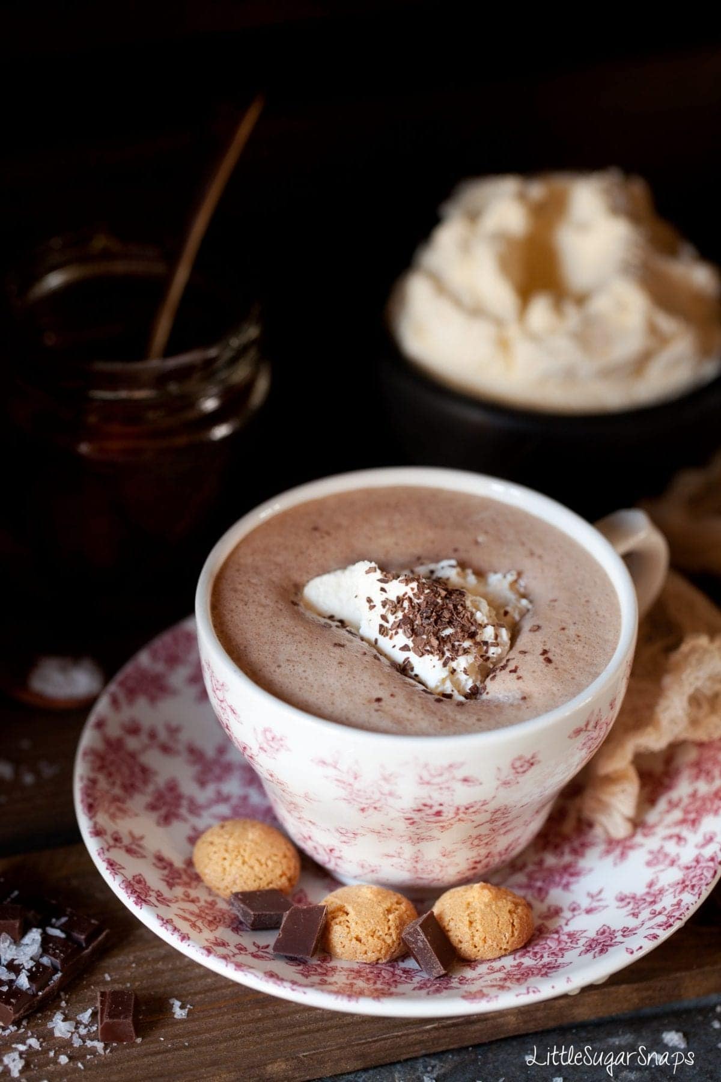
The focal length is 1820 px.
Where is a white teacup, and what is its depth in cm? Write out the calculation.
Location: (429, 776)
Edges: (280, 822), (666, 562)
Apparent size = √((666 − 280)² + (822 − 562)²) = 465 px
Physical size ≈ 9.8 cm
Distance = focal length × physical size / apparent size = 1820 × 9.8 / 465 = 38.4 cm
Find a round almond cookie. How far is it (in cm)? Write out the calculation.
Location: (246, 858)
Edges: (193, 850), (300, 865)
Apparent size = √((300 − 193)² + (865 − 850)²) = 108 px
Physical size ≈ 2.4 cm
Distance = focal length × physical size / apparent size = 1820 × 2.4 / 108 = 40.4 cm
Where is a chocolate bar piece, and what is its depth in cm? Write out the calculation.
Location: (429, 945)
Edges: (416, 918), (444, 974)
Apparent size = √((444 − 416)² + (974 − 918)²) = 63 px
Physical size ≈ 1.3 cm
Distance = focal length × physical size / apparent size = 1820 × 1.3 / 63 = 37.6 cm
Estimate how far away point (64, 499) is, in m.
0.485
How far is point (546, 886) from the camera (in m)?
0.416
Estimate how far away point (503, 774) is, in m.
0.375
